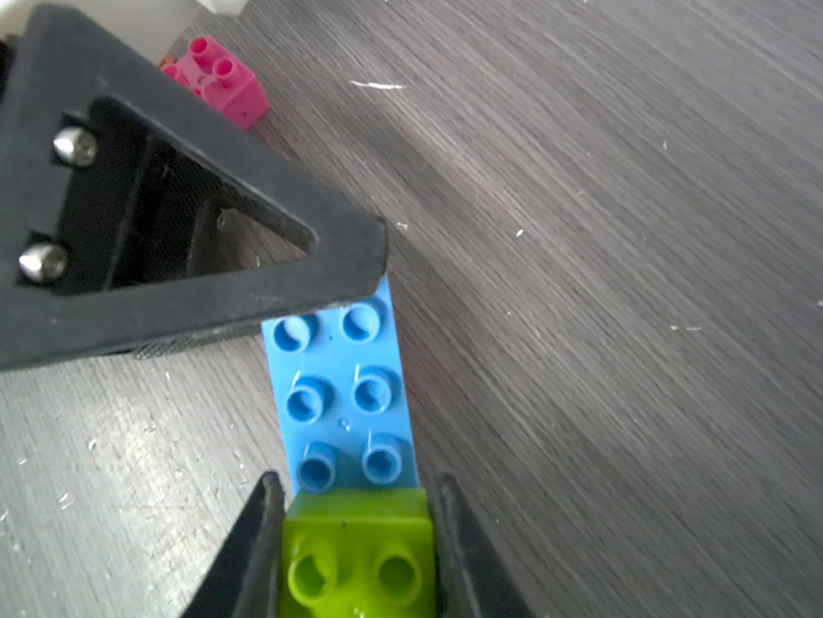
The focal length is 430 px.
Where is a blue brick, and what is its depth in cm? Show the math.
Position in the image: (332, 351)
Edges: (276, 402), (402, 381)
Apparent size = sqrt((402 - 276)**2 + (402 - 381)**2) = 128 px
Real size ~ 3.1 cm
Depth = focal length * real size / apparent size = 430 * 3.1 / 128 = 10.4 cm
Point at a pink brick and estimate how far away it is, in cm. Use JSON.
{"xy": [209, 70], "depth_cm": 16.9}
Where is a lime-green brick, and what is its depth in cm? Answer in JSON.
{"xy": [357, 573], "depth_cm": 8.0}
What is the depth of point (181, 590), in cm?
13.2
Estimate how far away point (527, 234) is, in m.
0.15
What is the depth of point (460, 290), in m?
0.15
